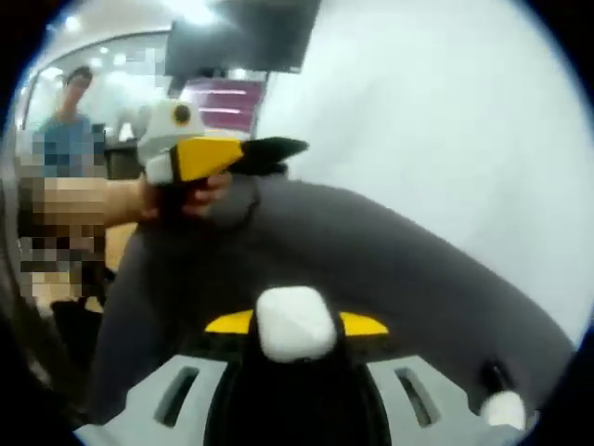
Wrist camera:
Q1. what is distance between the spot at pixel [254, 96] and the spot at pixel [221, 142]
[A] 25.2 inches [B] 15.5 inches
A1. A

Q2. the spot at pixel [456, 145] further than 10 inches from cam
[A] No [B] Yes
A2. B

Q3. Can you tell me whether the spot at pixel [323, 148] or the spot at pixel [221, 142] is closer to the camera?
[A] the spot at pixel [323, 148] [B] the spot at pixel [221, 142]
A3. B

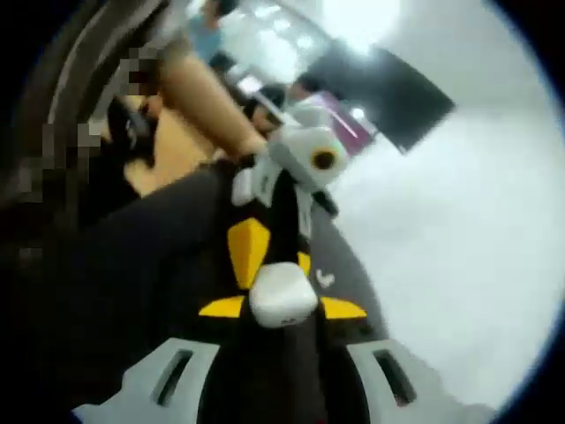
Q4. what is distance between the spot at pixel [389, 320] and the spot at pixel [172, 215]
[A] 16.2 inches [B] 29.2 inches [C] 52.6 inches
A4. B

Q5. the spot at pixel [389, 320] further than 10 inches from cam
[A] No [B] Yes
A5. B

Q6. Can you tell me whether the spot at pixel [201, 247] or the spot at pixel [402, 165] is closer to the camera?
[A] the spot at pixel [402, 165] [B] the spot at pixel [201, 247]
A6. B

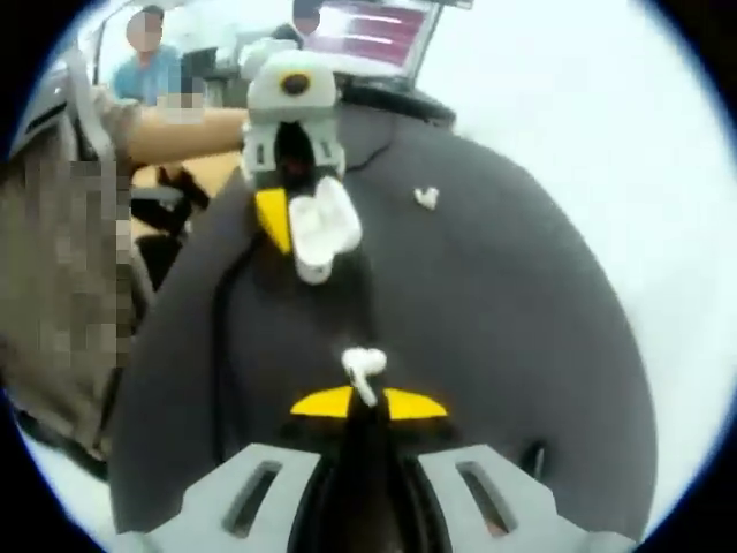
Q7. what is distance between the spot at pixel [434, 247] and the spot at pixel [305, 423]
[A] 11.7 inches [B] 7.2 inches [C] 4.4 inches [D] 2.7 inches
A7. B

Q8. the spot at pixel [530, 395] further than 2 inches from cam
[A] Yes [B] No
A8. A

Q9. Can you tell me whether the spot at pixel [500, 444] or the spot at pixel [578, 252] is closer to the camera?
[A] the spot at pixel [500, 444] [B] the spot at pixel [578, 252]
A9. A

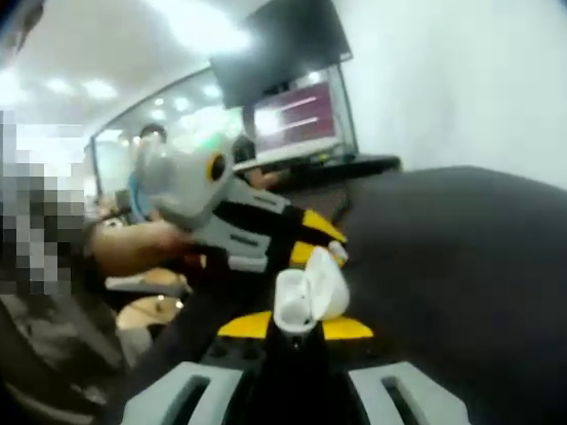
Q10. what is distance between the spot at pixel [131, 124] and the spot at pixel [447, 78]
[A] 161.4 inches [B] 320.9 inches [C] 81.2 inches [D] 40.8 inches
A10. A

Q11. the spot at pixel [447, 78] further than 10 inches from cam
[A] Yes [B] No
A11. A

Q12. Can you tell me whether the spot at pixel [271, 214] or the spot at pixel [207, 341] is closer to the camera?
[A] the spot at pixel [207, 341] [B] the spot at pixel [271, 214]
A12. A

